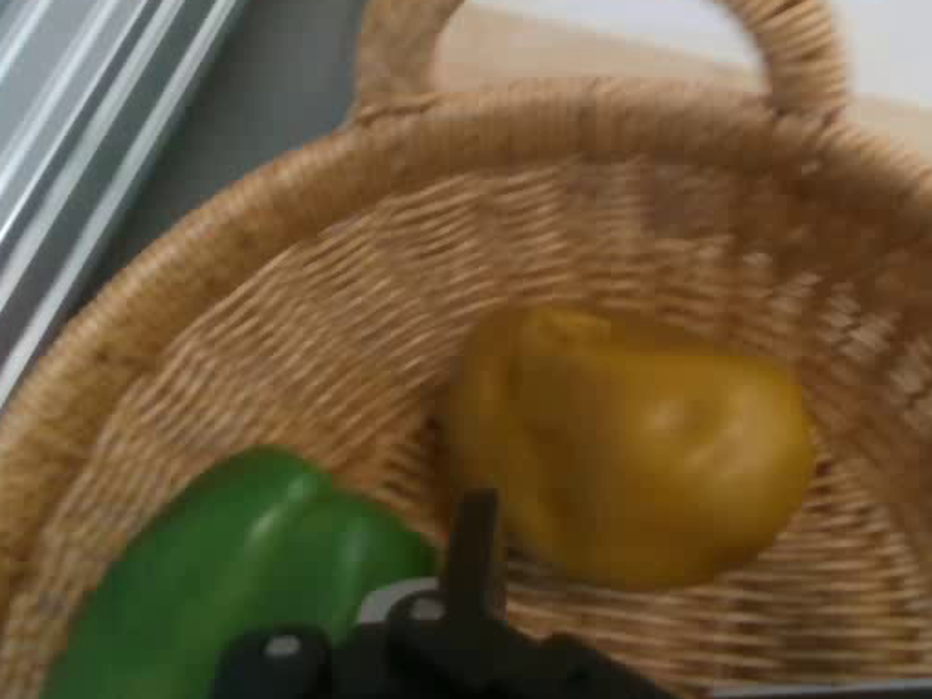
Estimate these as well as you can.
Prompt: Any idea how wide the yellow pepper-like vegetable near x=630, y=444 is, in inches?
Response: ~2.4 in

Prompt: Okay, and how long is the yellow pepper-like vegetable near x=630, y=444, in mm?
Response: ~89 mm

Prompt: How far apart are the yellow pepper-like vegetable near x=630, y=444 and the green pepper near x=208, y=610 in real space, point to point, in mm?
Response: ~90 mm

